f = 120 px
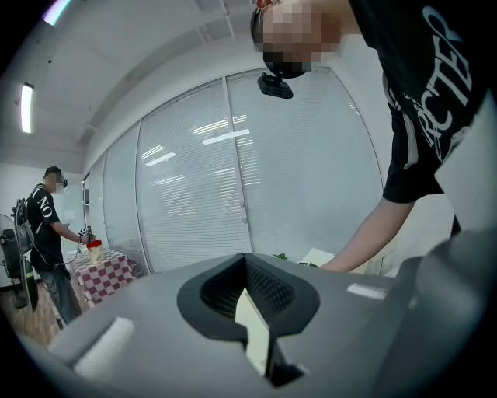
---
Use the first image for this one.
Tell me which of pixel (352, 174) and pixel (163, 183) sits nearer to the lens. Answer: Pixel (352, 174).
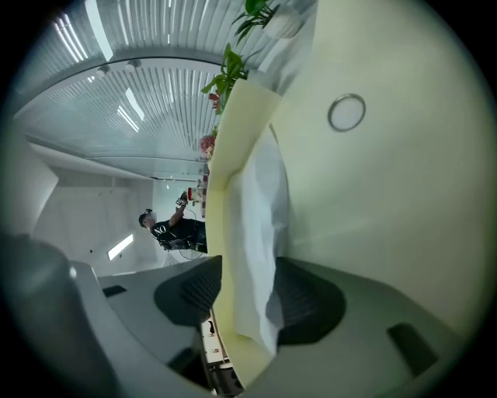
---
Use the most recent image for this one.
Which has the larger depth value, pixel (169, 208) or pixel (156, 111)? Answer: Pixel (169, 208).
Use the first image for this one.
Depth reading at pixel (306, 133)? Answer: 71.5 centimeters.
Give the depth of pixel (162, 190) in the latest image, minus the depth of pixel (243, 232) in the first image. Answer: 260.9 centimeters.
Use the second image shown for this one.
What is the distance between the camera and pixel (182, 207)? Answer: 150.5 centimeters.
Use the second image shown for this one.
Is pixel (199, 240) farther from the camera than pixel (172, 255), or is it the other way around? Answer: Pixel (172, 255).
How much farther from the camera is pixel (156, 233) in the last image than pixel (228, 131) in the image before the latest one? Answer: 48.2 centimeters.
